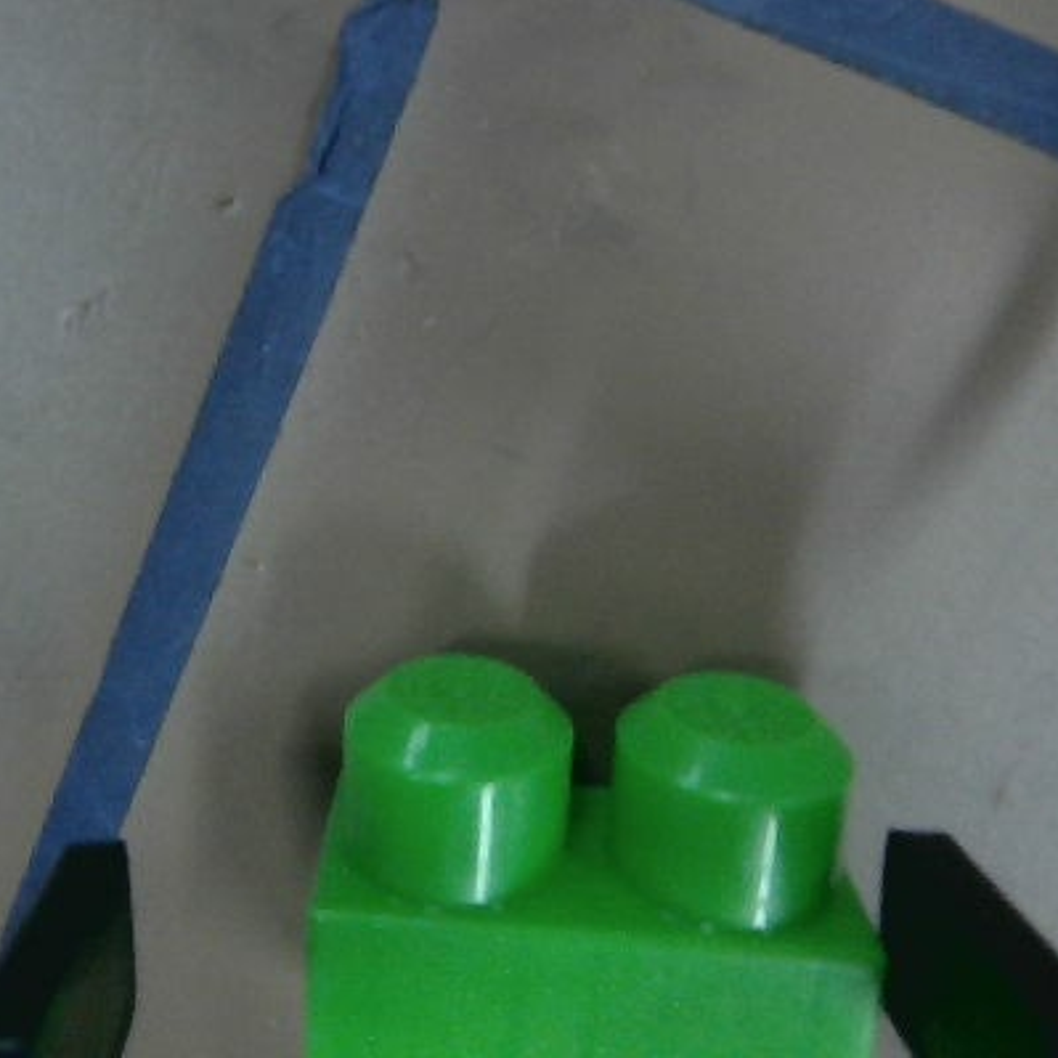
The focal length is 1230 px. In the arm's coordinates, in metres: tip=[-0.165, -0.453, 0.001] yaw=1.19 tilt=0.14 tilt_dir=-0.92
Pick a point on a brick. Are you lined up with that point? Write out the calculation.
Brick: pixel (595, 876)
Going straight down, the gripper lands at: (502, 874)
Gap right in the image ≈ 0.011 m
Gap up in the image ≈ 0.011 m
Image right, in the arm's axes = (cos(yaw), sin(yaw)) = (cos(1.19), sin(1.19)) = (0.372, 0.928)
Image up, in the arm's axes = (-sin(yaw), cos(yaw)) = (-0.928, 0.372)
Move = gap right × image right + gap up × image up = 0.011 × (0.372, 0.928) + 0.011 × (-0.928, 0.372) = (-0.006, 0.014) m
New position = tip + move = (-0.165, -0.453) + (-0.006, 0.014) = (-0.171, -0.439) m
Distance to move = √((-0.006)² + 0.014²) = 0.015 m
Lined up (within 0.02 m)? 0.015 < 0.02, so yes
